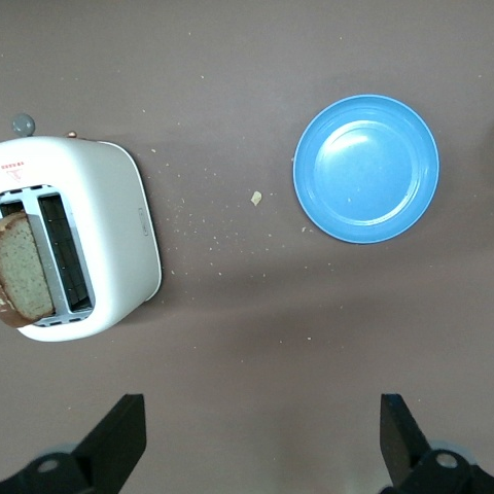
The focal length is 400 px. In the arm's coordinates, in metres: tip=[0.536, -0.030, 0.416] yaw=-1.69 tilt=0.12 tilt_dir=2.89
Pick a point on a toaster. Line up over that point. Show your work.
Toaster: at (78, 190)
Where the gripper would land: (287, 232)
Error right in the image ≈ -0.210 m
Error up in the image ≈ 0.076 m
Image right, in the arm's axes = (cos(yaw), sin(yaw)) = (cos(-1.69), sin(-1.69)) = (-0.119, -0.993)
Image up, in the arm's axes = (-sin(yaw), cos(yaw)) = (0.993, -0.119)
Move = error right × image right + error up × image up = -0.210 × (-0.119, -0.993) + 0.076 × (0.993, -0.119) = (0.100, 0.199) m
New position = tip + move = (0.536, -0.030) + (0.100, 0.199) = (0.636, 0.169) m
Length of the move = √(0.100² + 0.199²) = 0.223 m
Lined up already (within 0.02 m)? 0.223 ≥ 0.02, so no
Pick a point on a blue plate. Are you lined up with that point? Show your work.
Blue plate: at (366, 159)
Where the gripper would land: (287, 232)
Error right in the image ≈ 0.114 m
Error up in the image ≈ 0.101 m
Image right, in the arm's axes = (cos(yaw), sin(yaw)) = (cos(-1.69), sin(-1.69)) = (-0.119, -0.993)
Image up, in the arm's axes = (-sin(yaw), cos(yaw)) = (0.993, -0.119)
Move = error right × image right + error up × image up = 0.114 × (-0.119, -0.993) + 0.101 × (0.993, -0.119) = (0.087, -0.125) m
New position = tip + move = (0.536, -0.030) + (0.087, -0.125) = (0.623, -0.155) m
Length of the move = √(0.087² + (-0.125)²) = 0.152 m
Lined up (within 0.02 m)? 0.152 ≥ 0.02, so no
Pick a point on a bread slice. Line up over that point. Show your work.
Bread slice: at (5, 261)
Where the gripper would land: (287, 232)
Error right in the image ≈ -0.261 m
Error up in the image ≈ 0.014 m, after correcting for the viewing angle (in raw pixels, the point is below the landing spot)
Image right, in the arm's axes = (cos(yaw), sin(yaw)) = (cos(-1.69), sin(-1.69)) = (-0.119, -0.993)
Image up, in the arm's axes = (-sin(yaw), cos(yaw)) = (0.993, -0.119)
Move = error right × image right + error up × image up = -0.261 × (-0.119, -0.993) + 0.014 × (0.993, -0.119) = (0.045, 0.258) m
New position = tip + move = (0.536, -0.030) + (0.045, 0.258) = (0.581, 0.228) m
Length of the move = √(0.045² + 0.258²) = 0.262 m
Lined up already (within 0.02 m)? 0.262 ≥ 0.02, so no
